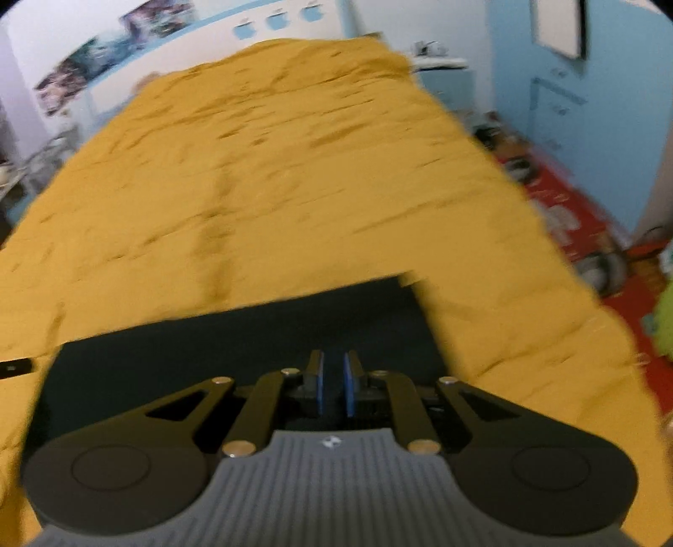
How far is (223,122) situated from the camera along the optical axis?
30.06 inches

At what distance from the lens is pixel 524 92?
117.9 cm

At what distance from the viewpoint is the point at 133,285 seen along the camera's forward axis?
13.67 inches

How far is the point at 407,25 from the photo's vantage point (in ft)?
3.993

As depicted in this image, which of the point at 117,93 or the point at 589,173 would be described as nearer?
the point at 589,173

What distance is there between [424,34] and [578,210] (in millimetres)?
1194

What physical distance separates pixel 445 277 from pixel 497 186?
23.7cm

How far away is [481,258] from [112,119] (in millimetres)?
1486

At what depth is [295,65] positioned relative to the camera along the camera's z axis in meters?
0.880

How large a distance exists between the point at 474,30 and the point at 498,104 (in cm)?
49.8

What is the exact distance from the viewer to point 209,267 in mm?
331

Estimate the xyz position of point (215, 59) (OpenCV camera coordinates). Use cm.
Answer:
(-60.6, -115.7, 125.3)

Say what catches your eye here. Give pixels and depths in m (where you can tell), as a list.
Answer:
- yellow bedspread [274, 168]: 0.490 m
- pants [253, 341]
- red floor mat [589, 219]: 0.955 m

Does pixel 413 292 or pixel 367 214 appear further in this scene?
pixel 367 214

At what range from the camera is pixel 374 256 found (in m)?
0.294

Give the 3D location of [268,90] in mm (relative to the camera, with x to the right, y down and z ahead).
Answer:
(-206, -619, 870)

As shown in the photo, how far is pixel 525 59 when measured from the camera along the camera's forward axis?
102.7cm

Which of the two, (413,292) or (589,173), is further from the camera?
(589,173)
